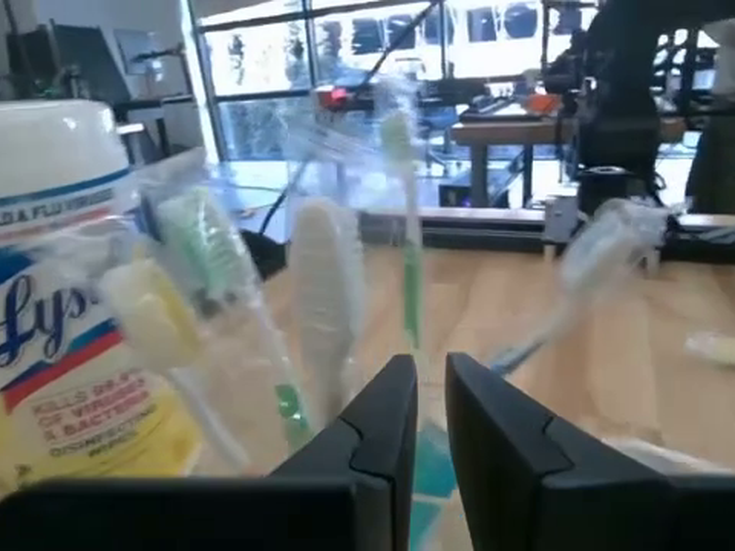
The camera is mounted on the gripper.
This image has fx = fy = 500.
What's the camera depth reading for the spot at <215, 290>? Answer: 13.9 centimetres
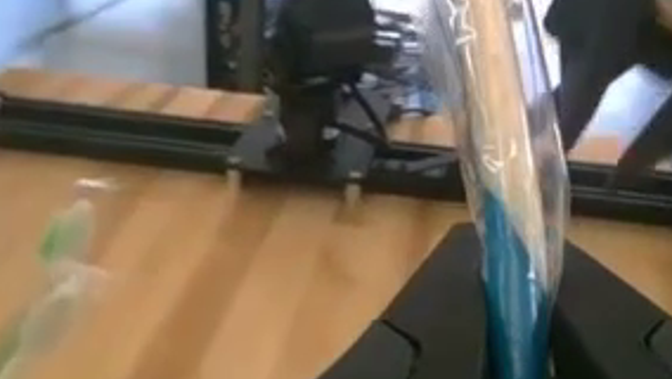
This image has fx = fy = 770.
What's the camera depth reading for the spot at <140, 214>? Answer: 65.8 centimetres
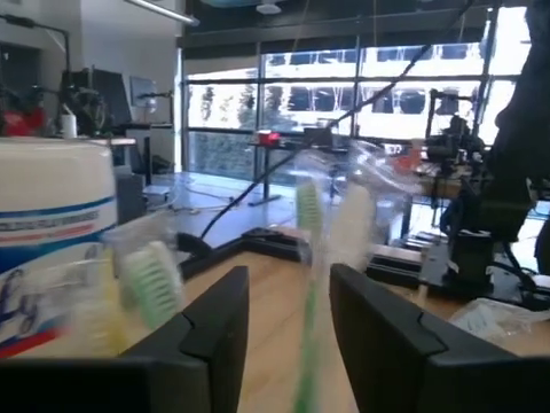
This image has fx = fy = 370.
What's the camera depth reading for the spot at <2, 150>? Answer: 18.6 centimetres
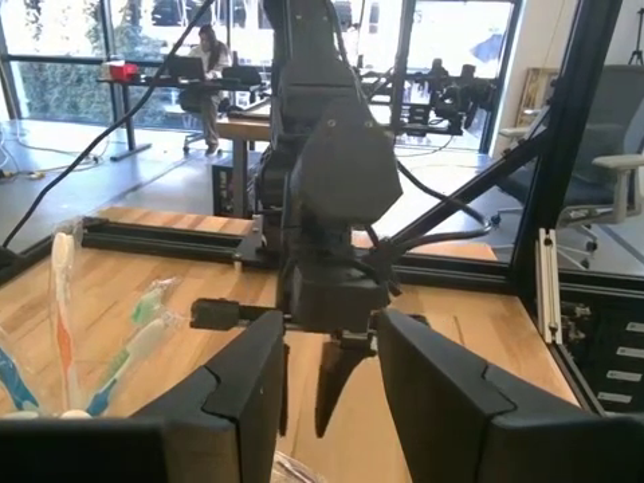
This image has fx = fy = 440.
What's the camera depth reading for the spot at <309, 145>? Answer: 26.2 centimetres
